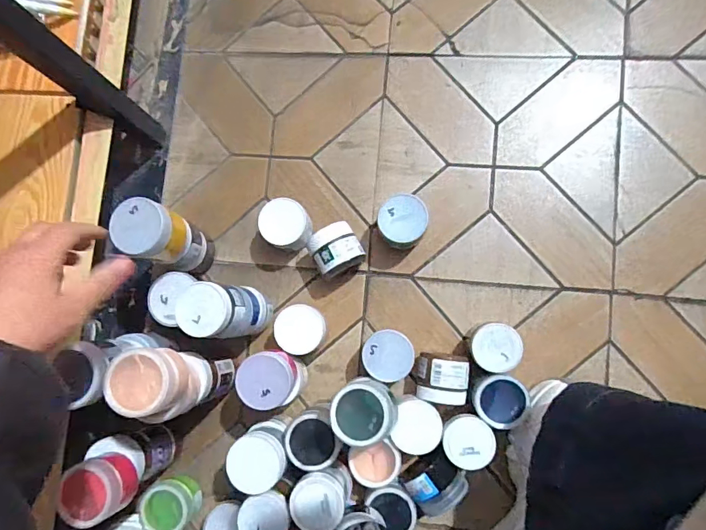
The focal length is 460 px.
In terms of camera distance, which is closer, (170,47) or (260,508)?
(260,508)

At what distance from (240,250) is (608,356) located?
47.5 cm

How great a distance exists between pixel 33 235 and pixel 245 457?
29.6 cm

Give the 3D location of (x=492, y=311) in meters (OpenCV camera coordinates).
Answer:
(0.172, 0.058, 0.571)

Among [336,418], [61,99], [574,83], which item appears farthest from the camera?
[574,83]

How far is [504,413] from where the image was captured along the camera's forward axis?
1.676 feet

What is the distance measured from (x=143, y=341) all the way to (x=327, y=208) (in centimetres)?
27.8

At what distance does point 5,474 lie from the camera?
23.2cm

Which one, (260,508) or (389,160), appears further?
(389,160)

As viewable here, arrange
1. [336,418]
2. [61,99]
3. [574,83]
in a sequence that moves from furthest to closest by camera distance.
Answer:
1. [574,83]
2. [61,99]
3. [336,418]

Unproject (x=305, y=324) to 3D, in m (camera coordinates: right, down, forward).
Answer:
(-0.057, 0.071, 0.539)

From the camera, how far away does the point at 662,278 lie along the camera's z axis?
558 mm

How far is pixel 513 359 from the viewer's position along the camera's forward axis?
0.514 meters

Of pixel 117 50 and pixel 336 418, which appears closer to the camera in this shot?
pixel 336 418

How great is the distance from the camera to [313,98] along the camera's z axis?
62.3cm

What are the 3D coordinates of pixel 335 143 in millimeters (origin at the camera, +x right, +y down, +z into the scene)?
(-24, -161, 611)

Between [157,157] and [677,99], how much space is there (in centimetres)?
67.6

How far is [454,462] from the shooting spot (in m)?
0.498

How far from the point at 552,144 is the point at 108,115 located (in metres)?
0.540

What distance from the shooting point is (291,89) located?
626 mm

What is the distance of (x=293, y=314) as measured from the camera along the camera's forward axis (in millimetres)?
539

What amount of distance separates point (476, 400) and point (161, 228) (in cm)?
39.2

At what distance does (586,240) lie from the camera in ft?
1.874
